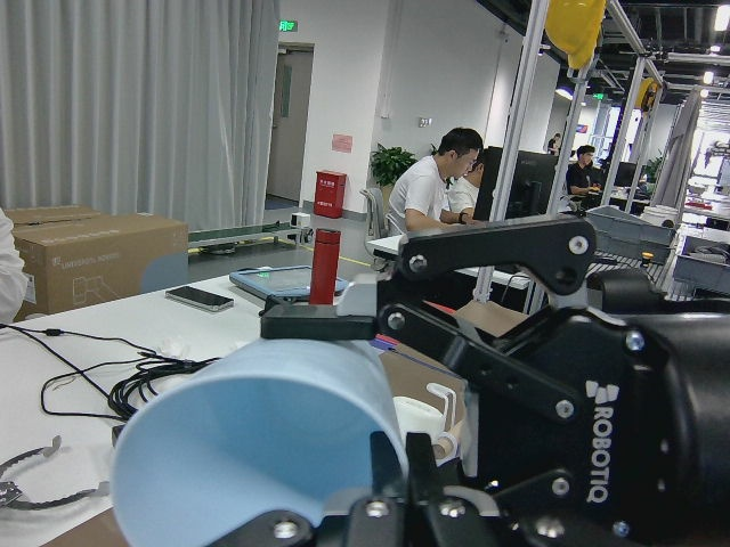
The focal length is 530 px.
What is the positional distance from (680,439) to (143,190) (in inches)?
162.29

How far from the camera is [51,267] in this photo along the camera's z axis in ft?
8.22

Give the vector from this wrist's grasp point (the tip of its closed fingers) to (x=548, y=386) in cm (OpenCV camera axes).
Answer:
(4.3, -2.3, 0.2)

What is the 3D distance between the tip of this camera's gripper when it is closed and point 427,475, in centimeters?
3.1

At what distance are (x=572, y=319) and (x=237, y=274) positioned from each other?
1.39 metres

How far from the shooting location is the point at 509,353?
17.4cm

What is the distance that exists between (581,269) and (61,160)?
3777mm

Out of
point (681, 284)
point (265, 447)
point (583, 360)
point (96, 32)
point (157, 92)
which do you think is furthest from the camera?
point (157, 92)

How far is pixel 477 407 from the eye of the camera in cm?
17.0

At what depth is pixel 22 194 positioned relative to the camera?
124.22 inches

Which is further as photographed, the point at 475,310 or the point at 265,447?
the point at 475,310

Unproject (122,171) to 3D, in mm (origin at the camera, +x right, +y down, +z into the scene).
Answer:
(-1699, -724, 3663)

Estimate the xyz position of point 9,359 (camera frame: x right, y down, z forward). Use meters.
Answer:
(-0.647, 0.152, 0.952)

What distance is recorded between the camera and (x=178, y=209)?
4.12 meters

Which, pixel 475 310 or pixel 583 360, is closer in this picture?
pixel 583 360

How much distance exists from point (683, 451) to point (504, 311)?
1.22m

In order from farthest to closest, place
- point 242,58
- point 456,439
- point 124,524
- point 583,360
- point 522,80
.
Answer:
point 242,58, point 522,80, point 456,439, point 583,360, point 124,524

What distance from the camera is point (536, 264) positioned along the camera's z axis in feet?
0.54

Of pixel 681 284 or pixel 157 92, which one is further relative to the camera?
pixel 157 92

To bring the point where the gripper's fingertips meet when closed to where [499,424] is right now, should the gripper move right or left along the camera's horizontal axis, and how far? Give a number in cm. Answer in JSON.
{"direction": "right", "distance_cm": 3.0}

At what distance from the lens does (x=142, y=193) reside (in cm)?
383.2

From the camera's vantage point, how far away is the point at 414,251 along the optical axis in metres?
0.16

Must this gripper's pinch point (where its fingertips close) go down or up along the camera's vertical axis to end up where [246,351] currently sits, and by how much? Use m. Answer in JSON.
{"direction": "up", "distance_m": 0.034}

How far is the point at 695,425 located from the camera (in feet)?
0.47

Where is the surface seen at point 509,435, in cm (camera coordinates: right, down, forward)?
(4.5, 5.2, 17.0)

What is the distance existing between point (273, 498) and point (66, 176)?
12.271 ft

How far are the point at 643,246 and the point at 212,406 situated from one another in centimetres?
233.0
